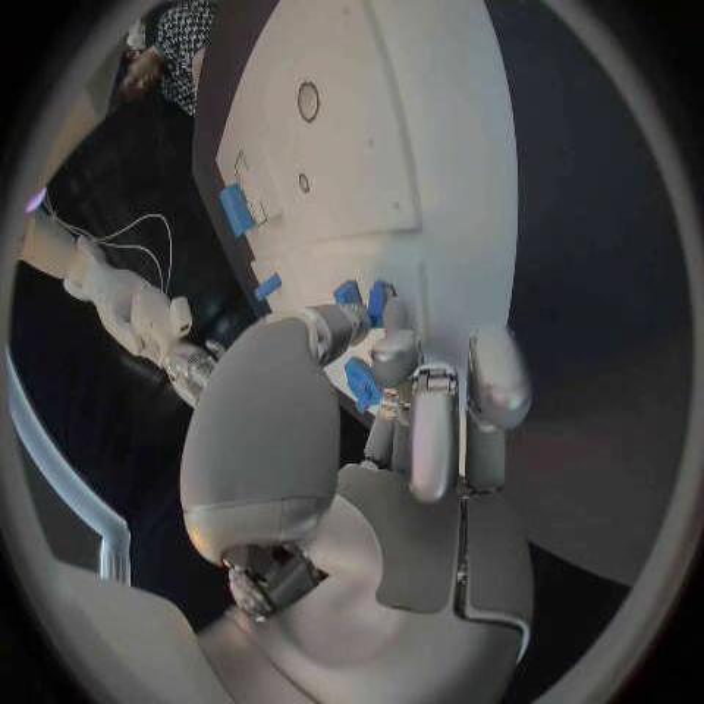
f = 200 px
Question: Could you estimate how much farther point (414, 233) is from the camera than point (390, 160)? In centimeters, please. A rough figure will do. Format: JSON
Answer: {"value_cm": 2}

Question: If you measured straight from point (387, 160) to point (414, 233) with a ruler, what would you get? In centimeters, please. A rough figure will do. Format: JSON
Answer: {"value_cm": 4}

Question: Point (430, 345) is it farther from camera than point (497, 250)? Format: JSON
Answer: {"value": true}

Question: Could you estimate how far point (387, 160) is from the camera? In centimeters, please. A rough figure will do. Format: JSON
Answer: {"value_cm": 9}

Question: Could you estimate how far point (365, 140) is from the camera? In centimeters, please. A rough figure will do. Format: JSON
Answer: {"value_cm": 9}

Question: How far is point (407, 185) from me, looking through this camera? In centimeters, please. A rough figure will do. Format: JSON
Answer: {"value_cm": 9}

